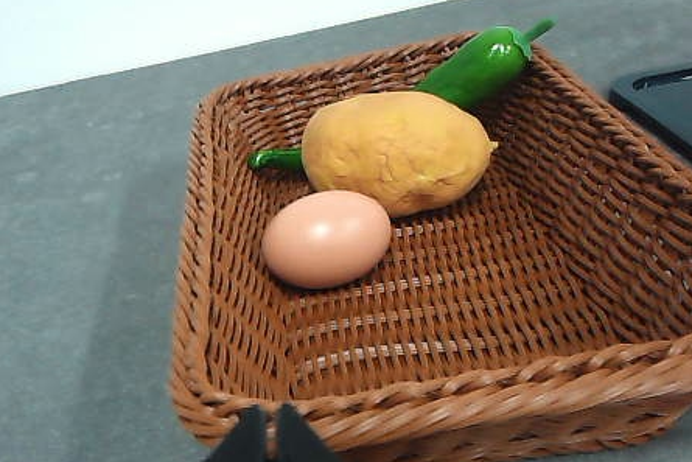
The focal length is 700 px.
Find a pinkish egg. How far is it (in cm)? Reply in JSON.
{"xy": [327, 237], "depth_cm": 30.8}
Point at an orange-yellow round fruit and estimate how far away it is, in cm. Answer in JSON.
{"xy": [395, 153], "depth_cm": 33.1}
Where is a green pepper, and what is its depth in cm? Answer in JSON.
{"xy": [473, 64], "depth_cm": 37.9}
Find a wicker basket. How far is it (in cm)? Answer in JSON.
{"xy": [632, 380], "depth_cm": 18.9}
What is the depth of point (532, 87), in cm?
37.0
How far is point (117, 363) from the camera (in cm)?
32.8
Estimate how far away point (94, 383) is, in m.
0.319
